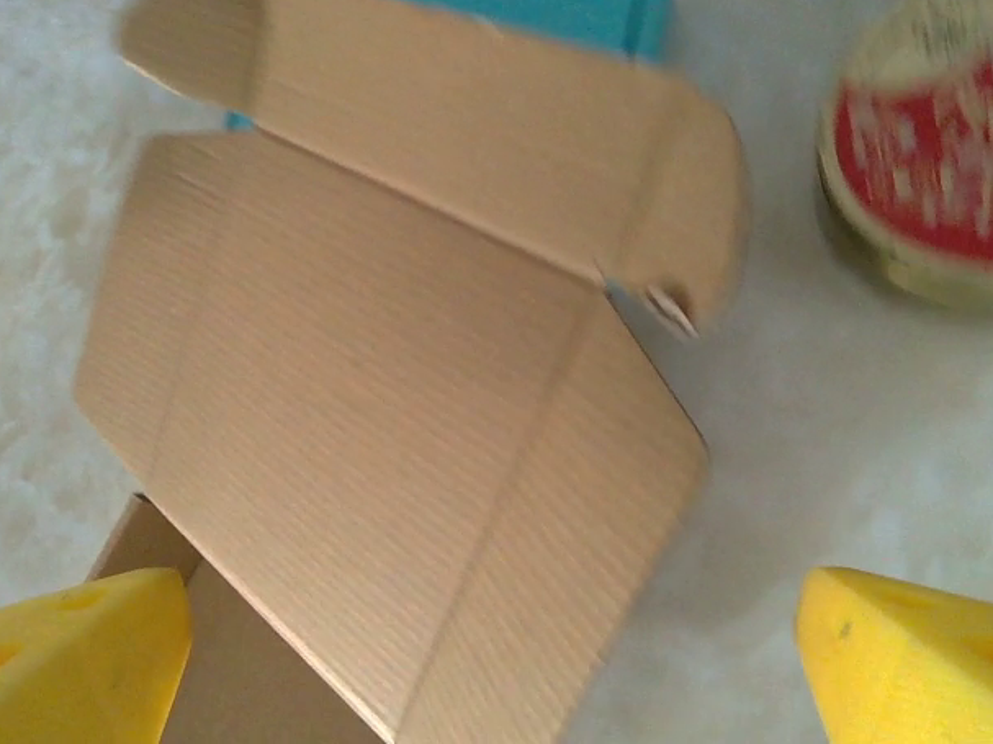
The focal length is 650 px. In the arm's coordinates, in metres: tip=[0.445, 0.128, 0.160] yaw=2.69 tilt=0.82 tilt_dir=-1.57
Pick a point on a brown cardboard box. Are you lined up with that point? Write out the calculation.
Brown cardboard box: at (363, 368)
Where the gripper would land if lowered straight down: (603, 577)
Gap right in the picture: about -0.072 m
Gap up in the picture: about 0.057 m
Picture right, in the arm's axes = (cos(yaw), sin(yaw)) = (cos(2.69), sin(2.69)) = (-0.900, 0.436)
Picture up, in the arm's axes = (-sin(yaw), cos(yaw)) = (-0.436, -0.900)
Move = gap right * picture right + gap up * picture up = -0.072 * (-0.900, 0.436) + 0.057 * (-0.436, -0.900) = (0.040, -0.083) m
Goal = tip + move = (0.445, 0.128) + (0.040, -0.083) = (0.485, 0.045) m
Distance to move = sqrt(0.040^2 + (-0.083)^2) = 0.092 m
Lined up (within 0.02 m)? 0.092 >= 0.02, so no
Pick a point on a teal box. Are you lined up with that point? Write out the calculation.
Teal box: at (593, 4)
Where the gripper would land if lowered straight down: (603, 577)
Gap right in the picture: about -0.005 m
Gap up in the picture: about 0.198 m
Picture right, in the arm's axes = (cos(yaw), sin(yaw)) = (cos(2.69), sin(2.69)) = (-0.900, 0.436)
Picture up, in the arm's axes = (-sin(yaw), cos(yaw)) = (-0.436, -0.900)
Move = gap right * picture right + gap up * picture up = -0.005 * (-0.900, 0.436) + 0.198 * (-0.436, -0.900) = (-0.082, -0.180) m
Goal = tip + move = (0.445, 0.128) + (-0.082, -0.180) = (0.363, -0.052) m
Distance to move = sqrt((-0.082)^2 + (-0.180)^2) = 0.198 m
Lined up (within 0.02 m)? 0.198 >= 0.02, so no
